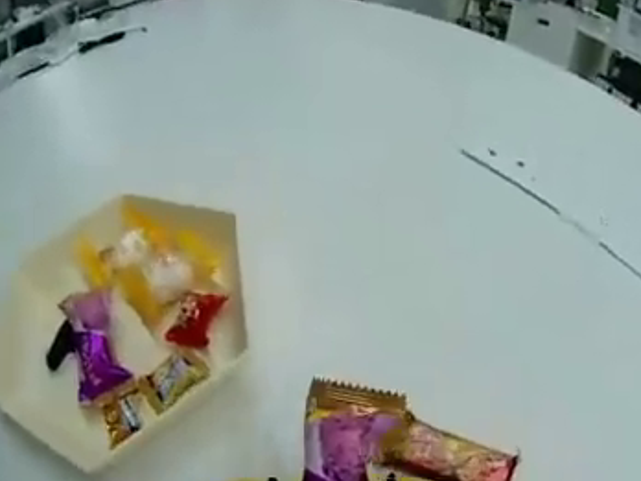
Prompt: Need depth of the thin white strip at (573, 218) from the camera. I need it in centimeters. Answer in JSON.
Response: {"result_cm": 34.0}

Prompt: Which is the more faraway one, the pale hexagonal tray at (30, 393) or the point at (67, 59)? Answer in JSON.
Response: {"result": "point at (67, 59)"}

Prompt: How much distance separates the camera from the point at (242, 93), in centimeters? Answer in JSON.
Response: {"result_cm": 51.9}

